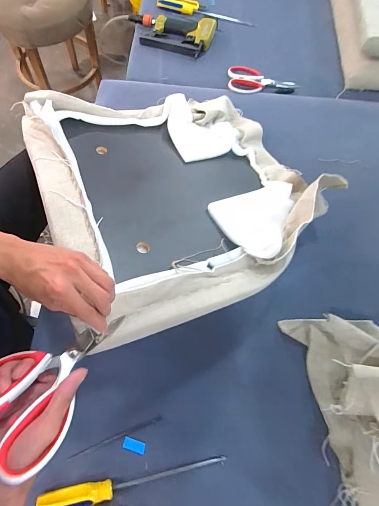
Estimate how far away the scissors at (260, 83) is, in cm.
81.6
